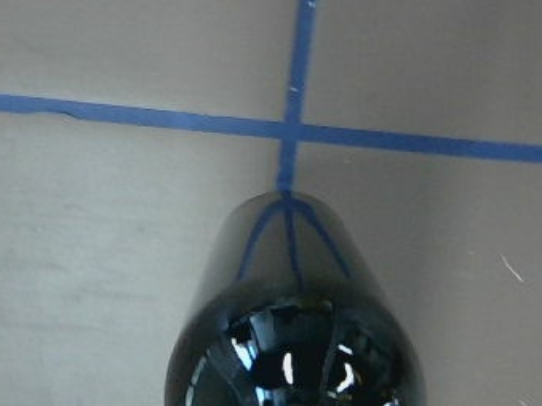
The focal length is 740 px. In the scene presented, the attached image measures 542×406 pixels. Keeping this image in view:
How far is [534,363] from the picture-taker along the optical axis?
44.1 cm

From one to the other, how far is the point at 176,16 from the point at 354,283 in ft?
0.77

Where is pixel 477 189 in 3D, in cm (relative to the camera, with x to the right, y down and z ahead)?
(11.7, -0.8, 42.4)

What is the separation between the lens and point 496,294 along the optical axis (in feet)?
1.43

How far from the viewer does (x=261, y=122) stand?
1.365 feet

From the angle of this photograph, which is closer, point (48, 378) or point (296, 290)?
point (296, 290)

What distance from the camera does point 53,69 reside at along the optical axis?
409 mm

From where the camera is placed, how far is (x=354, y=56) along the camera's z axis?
41.2cm

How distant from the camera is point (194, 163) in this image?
1.374 ft

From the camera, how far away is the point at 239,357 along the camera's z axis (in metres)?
0.19

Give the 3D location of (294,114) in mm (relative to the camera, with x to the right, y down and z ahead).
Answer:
(13, -50, 416)

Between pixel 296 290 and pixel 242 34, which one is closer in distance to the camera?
pixel 296 290

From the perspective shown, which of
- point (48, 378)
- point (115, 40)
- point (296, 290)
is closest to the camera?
point (296, 290)

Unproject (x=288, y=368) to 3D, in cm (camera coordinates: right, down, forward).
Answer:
(0.4, 4.2, 18.8)

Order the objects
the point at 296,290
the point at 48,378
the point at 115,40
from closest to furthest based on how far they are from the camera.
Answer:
the point at 296,290 < the point at 115,40 < the point at 48,378

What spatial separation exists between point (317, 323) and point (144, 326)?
25.5 centimetres

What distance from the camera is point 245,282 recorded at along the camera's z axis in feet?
0.71

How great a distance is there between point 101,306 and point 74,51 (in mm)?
146

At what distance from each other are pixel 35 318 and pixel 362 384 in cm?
29.1

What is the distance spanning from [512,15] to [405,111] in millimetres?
76

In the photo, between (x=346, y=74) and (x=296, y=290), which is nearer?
(x=296, y=290)

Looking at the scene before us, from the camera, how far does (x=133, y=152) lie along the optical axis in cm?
41.7

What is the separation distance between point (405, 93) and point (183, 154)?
5.06 inches
